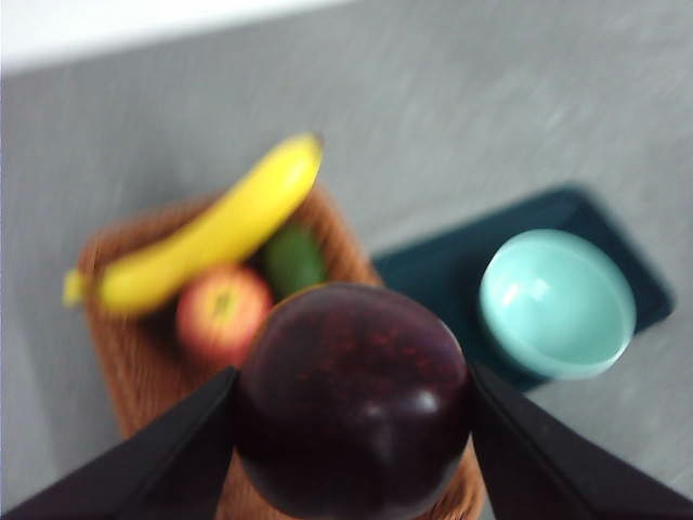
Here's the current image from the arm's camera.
What distance separates the plum at (352, 400) from the camera in centimeters? -> 9.3 cm
The basket at (135, 369) vs the spot at (402, 469): is the first one farther from the camera? -> yes
Estimate the distance from the camera to the spot at (290, 323). Answer in centimeters. -> 10.6 cm
camera to the spot at (387, 257) distance pls
Answer in centimeters. -> 45.5 cm
What's the depth of the spot at (134, 469) in this frame in centimeters? -> 7.9 cm
What's the camera depth reading for the spot at (328, 255) in centimeters? -> 38.6 cm
How far into the scene is the spot at (178, 350), counting from the camera in centimeters? -> 38.4 cm
How far would I have to move to get from the basket at (135, 369) to the plum at (352, 400) in a straight line in centimeters? -> 29.4 cm
